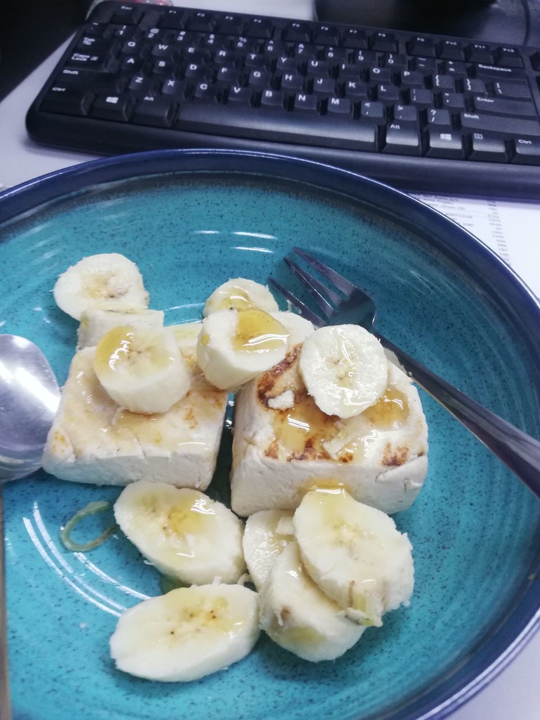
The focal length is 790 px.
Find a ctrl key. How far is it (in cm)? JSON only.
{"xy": [66, 100], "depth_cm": 40.3}
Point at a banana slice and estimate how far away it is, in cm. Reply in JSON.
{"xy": [187, 634], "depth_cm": 27.4}
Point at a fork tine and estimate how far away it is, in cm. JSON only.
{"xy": [328, 272], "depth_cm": 35.9}
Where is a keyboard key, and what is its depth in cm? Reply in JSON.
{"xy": [279, 126], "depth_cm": 39.8}
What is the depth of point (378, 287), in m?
0.36
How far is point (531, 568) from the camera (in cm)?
27.3
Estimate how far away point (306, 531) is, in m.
0.28
